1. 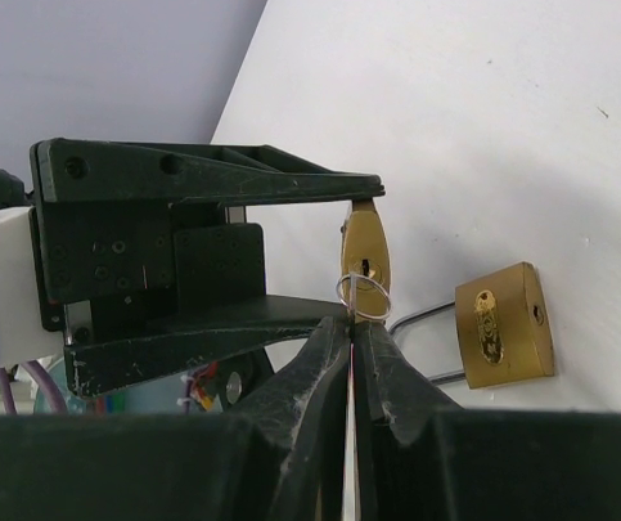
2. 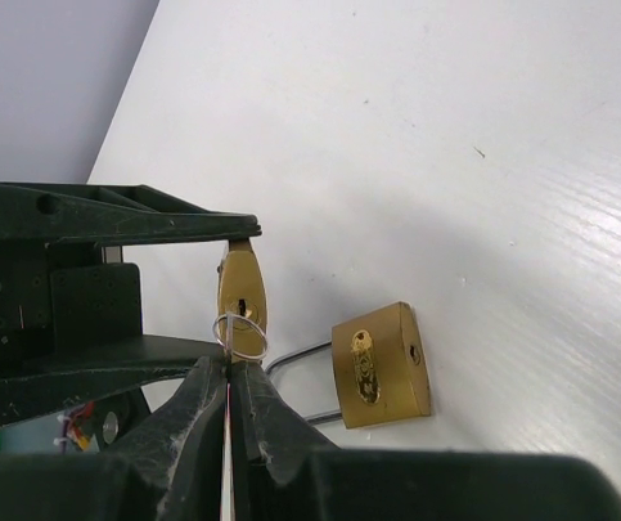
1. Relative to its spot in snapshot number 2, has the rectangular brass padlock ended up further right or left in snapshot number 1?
right
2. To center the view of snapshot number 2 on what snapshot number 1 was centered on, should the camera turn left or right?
left
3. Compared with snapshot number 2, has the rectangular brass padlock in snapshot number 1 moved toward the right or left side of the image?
right
